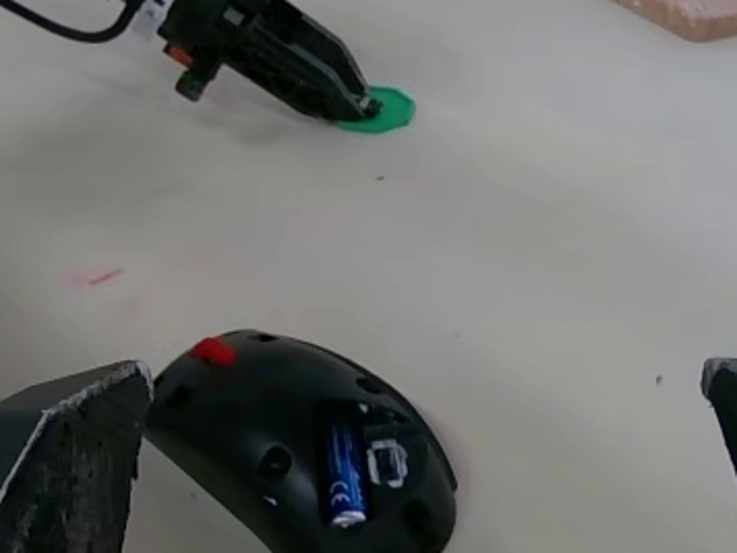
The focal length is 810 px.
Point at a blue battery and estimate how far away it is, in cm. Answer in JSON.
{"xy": [346, 498], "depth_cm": 21.7}
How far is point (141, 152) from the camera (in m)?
0.40
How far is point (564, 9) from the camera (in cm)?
53.4
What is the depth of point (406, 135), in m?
0.41
